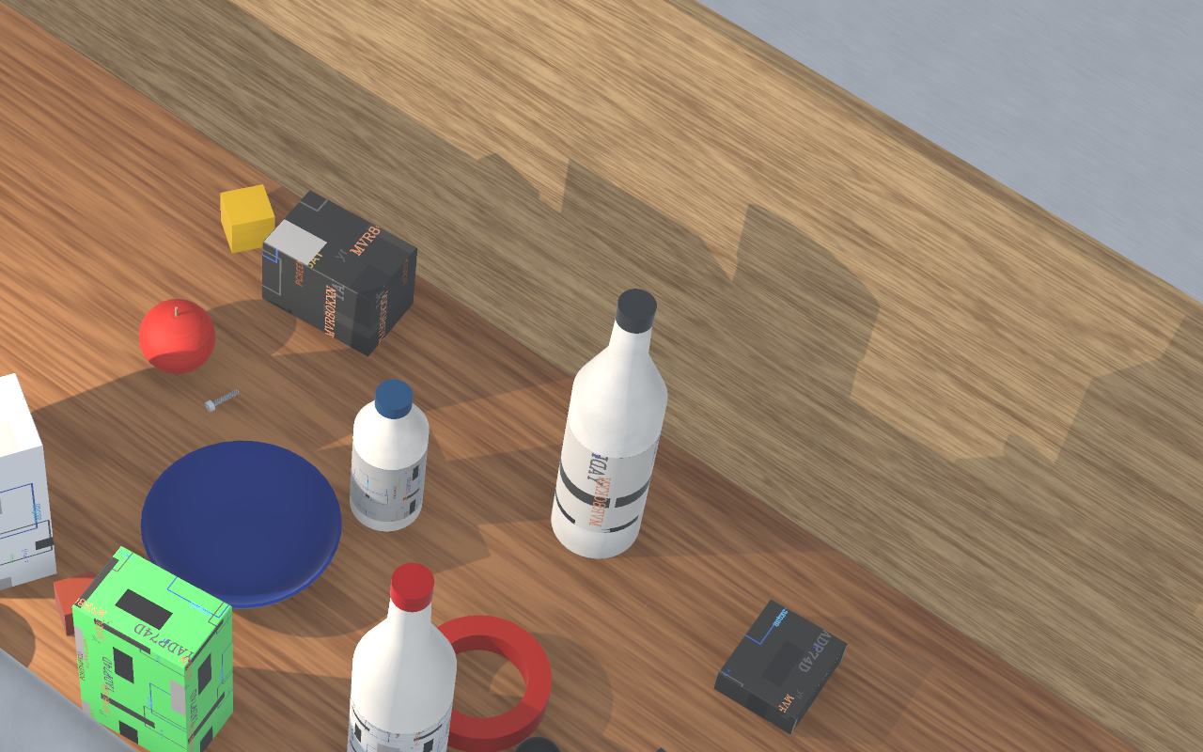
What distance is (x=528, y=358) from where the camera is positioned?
234.0 centimetres

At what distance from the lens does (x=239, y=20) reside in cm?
274.7

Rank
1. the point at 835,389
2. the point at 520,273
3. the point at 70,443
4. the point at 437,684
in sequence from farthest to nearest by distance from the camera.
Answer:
the point at 520,273 → the point at 835,389 → the point at 70,443 → the point at 437,684

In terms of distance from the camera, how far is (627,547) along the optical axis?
2.231 m

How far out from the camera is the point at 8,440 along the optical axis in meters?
2.010

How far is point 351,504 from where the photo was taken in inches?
87.35

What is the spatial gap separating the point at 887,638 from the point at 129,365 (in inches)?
27.21

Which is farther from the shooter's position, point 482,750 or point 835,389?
point 835,389

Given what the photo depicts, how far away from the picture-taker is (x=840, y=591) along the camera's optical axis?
2.231 meters

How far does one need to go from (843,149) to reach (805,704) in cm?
49.2

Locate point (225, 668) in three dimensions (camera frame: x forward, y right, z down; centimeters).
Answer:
(202.9, -28.8, 22.4)

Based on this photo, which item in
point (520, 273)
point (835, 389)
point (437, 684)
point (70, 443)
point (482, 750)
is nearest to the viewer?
point (437, 684)

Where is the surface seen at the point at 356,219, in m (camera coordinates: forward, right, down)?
(2.309, -0.214, -0.136)

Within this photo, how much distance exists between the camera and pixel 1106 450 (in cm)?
234.0

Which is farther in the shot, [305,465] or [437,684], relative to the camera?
[305,465]

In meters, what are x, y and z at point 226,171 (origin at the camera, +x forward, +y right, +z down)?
(2.429, -0.344, -0.188)

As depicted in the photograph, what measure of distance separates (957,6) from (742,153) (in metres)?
1.469

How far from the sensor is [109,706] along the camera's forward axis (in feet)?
6.731

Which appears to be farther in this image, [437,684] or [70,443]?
[70,443]

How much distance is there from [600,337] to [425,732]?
83.5 centimetres

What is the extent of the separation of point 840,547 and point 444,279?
0.514 m

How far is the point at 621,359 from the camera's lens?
203.8 centimetres

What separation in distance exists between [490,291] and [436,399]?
49.6cm
